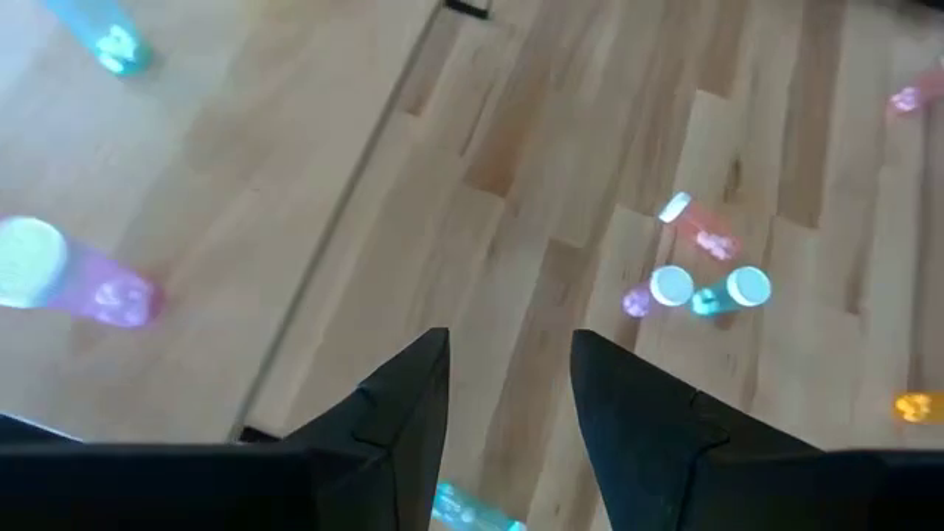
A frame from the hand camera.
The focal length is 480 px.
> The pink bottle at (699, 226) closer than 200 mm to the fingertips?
no
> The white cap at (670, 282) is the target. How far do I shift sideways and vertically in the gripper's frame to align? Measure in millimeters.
120 mm to the right; 61 mm down
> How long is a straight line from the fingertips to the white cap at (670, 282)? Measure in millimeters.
about 241 mm
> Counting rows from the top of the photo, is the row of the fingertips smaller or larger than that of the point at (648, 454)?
smaller
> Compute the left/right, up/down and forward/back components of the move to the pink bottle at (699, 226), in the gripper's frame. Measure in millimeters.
178 mm to the right; 47 mm down; 293 mm forward
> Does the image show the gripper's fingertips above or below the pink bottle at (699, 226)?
below
